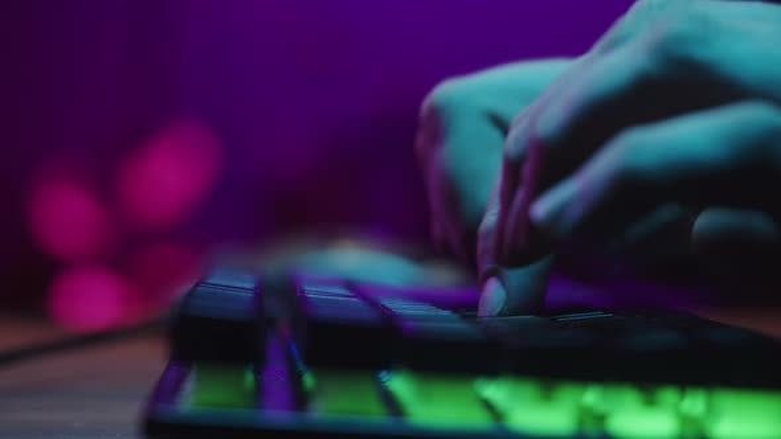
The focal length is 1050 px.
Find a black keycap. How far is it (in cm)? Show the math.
Location: (339, 328)
Opposite edges: (298, 302), (388, 360)
Apparent size = sqrt((388 - 298)^2 + (360 - 302)^2) = 107 px
Actual size: about 1.8 cm
Depth = focal length * actual size / apparent size = 1050 * 1.8 / 107 = 17.7 cm
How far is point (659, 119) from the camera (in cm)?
20.5
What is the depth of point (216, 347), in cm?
17.6
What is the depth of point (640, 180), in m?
0.198
